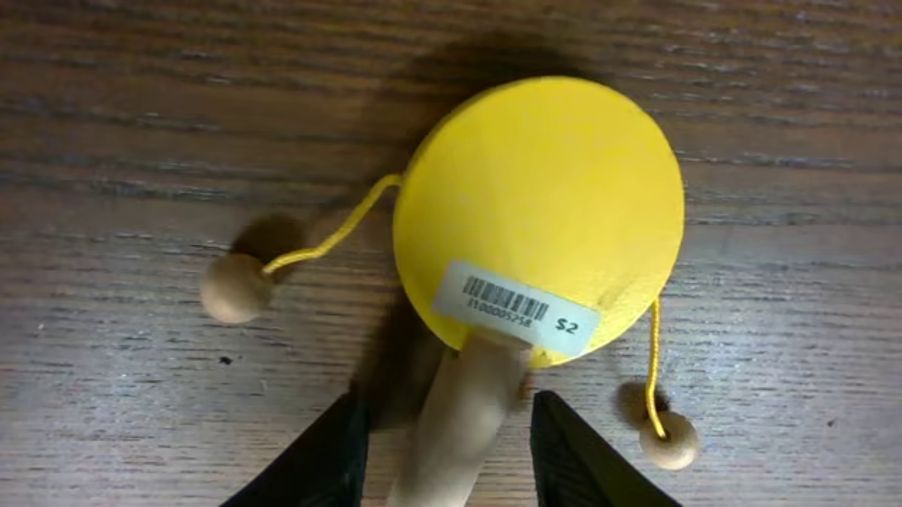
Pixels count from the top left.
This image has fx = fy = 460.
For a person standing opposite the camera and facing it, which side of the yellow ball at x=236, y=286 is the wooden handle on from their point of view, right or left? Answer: left
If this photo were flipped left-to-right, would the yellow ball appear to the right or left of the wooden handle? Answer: right
